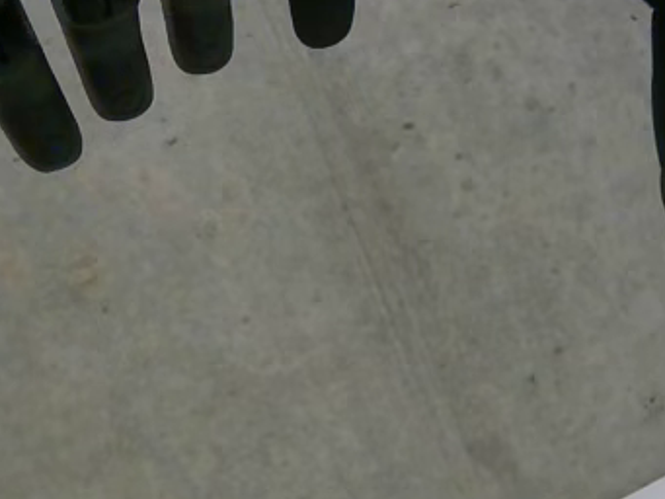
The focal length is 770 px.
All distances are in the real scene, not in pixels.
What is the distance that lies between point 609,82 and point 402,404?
383 mm

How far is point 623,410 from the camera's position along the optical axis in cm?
75.9

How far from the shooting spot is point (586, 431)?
75.0 cm

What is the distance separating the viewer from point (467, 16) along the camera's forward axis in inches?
29.88

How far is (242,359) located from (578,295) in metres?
0.338

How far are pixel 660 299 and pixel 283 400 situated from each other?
39.9 cm

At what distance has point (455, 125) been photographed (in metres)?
0.749

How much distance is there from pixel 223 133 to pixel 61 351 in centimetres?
24.0

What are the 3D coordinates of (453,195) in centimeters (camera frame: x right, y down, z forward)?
(11.6, -5.0, 74.3)

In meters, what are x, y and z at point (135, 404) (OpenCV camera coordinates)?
(-0.175, 0.138, 0.672)

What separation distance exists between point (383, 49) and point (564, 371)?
358 millimetres

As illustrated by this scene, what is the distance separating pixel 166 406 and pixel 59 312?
123 mm

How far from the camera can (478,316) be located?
73.8 centimetres

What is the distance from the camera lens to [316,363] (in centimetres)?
70.5

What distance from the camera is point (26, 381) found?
25.85 inches

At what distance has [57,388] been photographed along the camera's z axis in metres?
0.661

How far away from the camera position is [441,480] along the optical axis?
2.356 feet

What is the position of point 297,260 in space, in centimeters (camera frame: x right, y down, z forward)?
(-3.2, 1.1, 71.0)
